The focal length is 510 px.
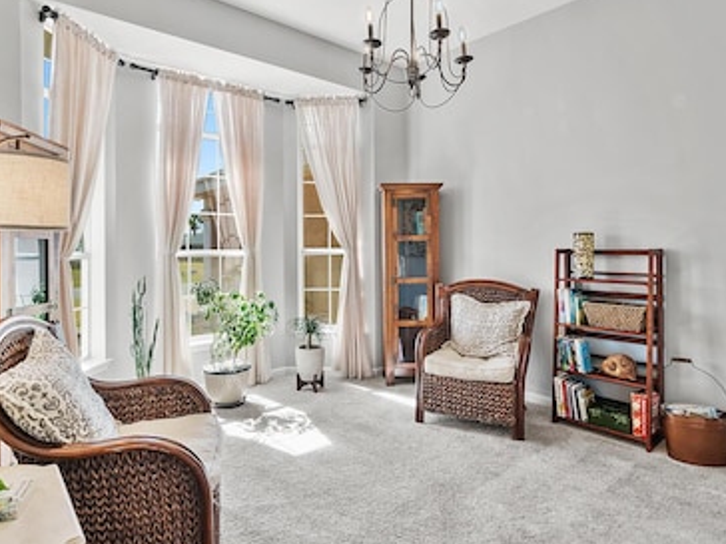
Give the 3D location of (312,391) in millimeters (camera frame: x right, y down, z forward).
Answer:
(-440, 1000, 4337)

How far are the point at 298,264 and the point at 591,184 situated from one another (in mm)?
2638

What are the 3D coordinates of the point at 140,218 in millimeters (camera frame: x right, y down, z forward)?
(-1705, -419, 3826)

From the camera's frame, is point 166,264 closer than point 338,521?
No

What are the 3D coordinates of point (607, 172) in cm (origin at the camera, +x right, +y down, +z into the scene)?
(171, -71, 363)

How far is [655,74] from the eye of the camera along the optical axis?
3371mm

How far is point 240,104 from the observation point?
4.35m

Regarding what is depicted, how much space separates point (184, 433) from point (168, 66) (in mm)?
2995

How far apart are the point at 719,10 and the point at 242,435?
3954 mm

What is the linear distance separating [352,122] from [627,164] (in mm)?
2359

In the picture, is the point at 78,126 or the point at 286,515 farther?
the point at 78,126

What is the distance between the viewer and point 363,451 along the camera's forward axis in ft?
10.3

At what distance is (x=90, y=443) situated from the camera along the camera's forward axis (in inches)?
65.8

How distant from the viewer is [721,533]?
2326 mm

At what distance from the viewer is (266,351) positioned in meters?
4.60

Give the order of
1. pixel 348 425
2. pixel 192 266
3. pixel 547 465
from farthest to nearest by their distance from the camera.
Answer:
pixel 192 266, pixel 348 425, pixel 547 465

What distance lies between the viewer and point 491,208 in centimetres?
435

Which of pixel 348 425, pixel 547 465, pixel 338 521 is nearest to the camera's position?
pixel 338 521

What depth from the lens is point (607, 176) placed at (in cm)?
363

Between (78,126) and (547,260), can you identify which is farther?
(547,260)

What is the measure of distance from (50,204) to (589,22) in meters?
3.66

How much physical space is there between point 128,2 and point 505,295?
3311mm

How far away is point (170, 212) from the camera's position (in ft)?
12.9
